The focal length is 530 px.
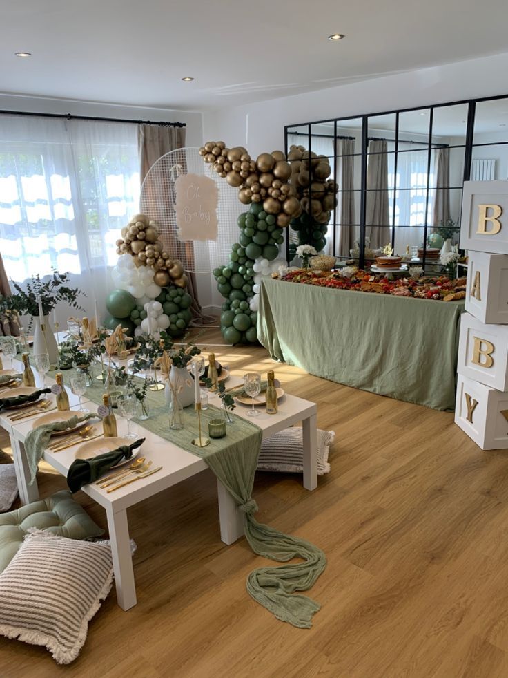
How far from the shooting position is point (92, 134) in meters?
5.51

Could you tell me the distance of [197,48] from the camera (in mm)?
3514

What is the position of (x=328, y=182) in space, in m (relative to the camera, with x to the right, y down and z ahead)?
(0.71, -1.50, 5.07)

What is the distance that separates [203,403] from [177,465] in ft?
1.75

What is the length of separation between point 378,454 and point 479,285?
117cm

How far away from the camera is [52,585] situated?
1.93m

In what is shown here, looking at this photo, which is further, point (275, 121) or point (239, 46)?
point (275, 121)

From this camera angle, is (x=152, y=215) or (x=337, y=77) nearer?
(x=337, y=77)

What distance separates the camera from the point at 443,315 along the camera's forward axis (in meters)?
3.63

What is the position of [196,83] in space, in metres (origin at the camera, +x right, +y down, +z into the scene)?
(-0.51, -2.25, 4.67)

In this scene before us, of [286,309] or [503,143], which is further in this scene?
[286,309]

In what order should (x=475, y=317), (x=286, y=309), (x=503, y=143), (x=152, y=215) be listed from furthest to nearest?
(x=152, y=215) → (x=286, y=309) → (x=503, y=143) → (x=475, y=317)

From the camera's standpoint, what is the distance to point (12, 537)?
231 centimetres

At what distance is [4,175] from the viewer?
4992mm

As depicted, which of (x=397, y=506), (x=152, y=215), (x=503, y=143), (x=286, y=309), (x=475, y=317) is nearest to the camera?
(x=397, y=506)

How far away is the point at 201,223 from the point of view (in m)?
5.34

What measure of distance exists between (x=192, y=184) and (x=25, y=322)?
7.22 feet

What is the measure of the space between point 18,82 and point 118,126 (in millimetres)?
1337

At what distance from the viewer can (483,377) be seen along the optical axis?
10.3 feet

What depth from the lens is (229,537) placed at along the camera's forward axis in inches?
94.4

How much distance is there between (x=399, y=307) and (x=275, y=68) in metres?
2.10

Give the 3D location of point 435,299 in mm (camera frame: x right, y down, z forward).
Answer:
(1272, -275, 3691)

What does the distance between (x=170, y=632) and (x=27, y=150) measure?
467 cm
